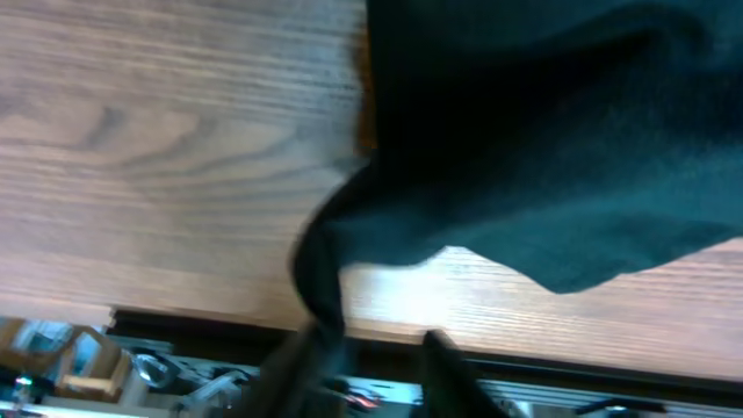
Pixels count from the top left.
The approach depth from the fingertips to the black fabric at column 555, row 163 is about 28 mm.
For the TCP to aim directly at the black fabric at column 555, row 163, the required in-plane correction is 51 mm right and 38 mm up.
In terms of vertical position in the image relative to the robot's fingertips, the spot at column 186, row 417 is further down.
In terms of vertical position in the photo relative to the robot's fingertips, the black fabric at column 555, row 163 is further up.
